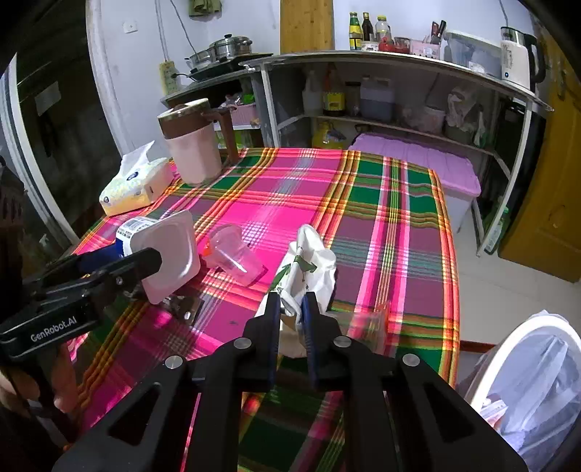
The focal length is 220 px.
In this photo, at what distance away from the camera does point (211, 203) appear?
29.6cm

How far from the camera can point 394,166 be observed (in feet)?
0.98

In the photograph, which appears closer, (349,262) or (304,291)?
(304,291)

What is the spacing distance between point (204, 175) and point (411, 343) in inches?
13.98

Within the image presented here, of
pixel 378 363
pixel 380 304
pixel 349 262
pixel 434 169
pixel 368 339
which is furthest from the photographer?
pixel 434 169

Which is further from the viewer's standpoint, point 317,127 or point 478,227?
point 317,127

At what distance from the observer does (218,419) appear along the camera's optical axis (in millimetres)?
43

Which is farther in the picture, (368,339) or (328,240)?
(328,240)

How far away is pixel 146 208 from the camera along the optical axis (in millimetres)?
318

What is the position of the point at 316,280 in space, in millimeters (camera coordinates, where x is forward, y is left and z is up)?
(153, -19, -25)

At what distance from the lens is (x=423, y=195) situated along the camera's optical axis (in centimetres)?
24.7

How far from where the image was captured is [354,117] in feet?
3.02

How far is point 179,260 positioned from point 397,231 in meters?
0.21

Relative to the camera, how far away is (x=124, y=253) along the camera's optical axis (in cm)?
14.7

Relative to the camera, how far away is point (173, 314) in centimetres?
17.4

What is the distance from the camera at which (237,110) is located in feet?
2.79

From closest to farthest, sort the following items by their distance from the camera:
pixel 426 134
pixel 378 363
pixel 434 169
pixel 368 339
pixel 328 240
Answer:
pixel 378 363 → pixel 368 339 → pixel 328 240 → pixel 434 169 → pixel 426 134

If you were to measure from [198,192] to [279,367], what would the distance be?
11.17 inches

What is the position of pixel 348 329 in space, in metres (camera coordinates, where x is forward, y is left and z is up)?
(0.147, -0.043, -0.061)

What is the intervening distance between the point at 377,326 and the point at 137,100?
145.6 centimetres

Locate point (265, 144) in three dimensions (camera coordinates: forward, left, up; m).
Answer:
(0.937, 0.105, 0.452)

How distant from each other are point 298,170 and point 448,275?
251 millimetres

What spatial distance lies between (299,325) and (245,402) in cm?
7.0
